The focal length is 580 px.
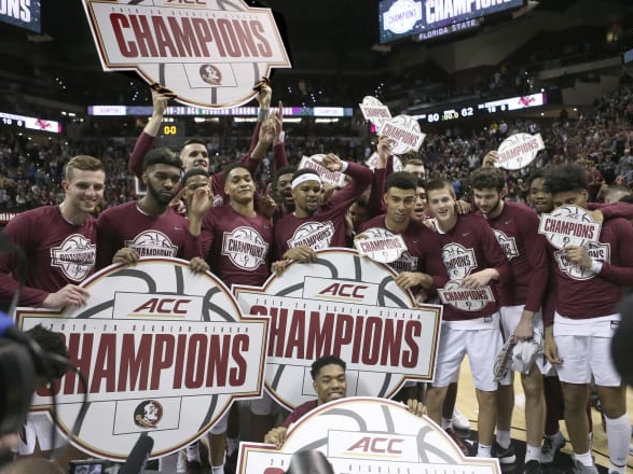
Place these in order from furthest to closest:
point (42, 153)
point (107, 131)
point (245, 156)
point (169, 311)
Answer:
point (107, 131) → point (42, 153) → point (245, 156) → point (169, 311)

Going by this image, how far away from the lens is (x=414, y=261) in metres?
3.61

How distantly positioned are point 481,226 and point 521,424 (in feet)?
6.60

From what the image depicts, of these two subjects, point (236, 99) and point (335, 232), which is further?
point (335, 232)

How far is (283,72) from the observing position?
3283 cm

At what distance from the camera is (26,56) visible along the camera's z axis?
96.2 feet

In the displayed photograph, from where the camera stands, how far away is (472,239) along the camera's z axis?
139 inches

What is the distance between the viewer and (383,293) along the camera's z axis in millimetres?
3363

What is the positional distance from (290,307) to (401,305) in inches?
25.8

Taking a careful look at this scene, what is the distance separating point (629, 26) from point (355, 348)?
2588 centimetres

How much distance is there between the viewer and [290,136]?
30.6 meters

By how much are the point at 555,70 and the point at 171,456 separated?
24.7 metres

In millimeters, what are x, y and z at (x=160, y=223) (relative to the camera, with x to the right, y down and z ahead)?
(-869, -75, 3234)

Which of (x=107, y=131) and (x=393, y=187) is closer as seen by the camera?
(x=393, y=187)

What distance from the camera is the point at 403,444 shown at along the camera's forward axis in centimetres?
265

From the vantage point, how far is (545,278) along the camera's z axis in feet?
11.4

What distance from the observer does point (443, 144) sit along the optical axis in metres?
25.5

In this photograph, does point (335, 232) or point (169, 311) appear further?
point (335, 232)

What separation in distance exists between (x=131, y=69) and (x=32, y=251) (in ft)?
3.38

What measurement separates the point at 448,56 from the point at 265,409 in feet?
96.1

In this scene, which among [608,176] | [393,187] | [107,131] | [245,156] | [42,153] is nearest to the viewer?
[393,187]

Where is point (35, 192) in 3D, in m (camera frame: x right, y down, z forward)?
(-9.53, -1.52, 19.79)

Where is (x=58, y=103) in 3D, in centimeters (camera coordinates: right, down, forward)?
(-1278, -661, 2896)
